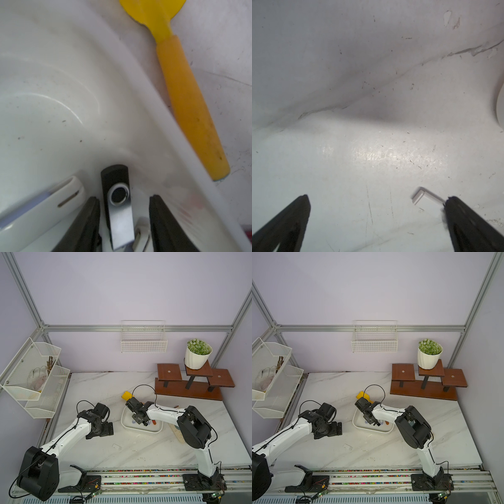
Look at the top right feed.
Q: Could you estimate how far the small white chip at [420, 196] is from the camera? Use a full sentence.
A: The distance from the camera to the small white chip at [420, 196] comes out to 17.4 cm.
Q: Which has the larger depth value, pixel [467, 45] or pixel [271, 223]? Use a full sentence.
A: Comparing pixel [467, 45] with pixel [271, 223], the object at greater depth is pixel [467, 45].
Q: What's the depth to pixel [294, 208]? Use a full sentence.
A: From where the picture was taken, pixel [294, 208] is about 8.1 cm away.
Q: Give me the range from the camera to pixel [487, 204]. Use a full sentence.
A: Along the camera's viewing axis, pixel [487, 204] is 18.4 cm out.
